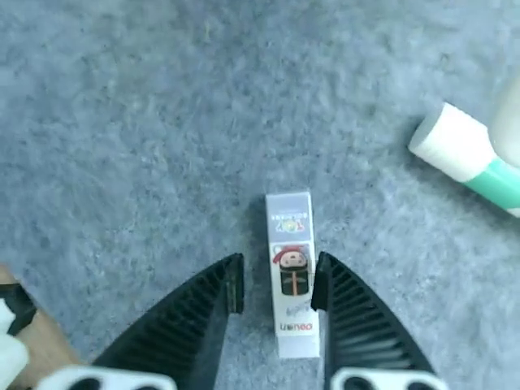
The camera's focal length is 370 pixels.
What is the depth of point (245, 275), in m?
0.15
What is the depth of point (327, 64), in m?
0.14
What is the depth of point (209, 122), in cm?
14.7
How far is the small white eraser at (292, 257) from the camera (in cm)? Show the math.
Physical span ~ 6.1 cm
Edges: (287, 193), (301, 357)
Span in the image = sqrt((301 - 287)**2 + (357 - 193)**2) = 165 px
Distance = focal length * physical span / span in the image = 370 * 6.1 / 165 = 13.7 cm
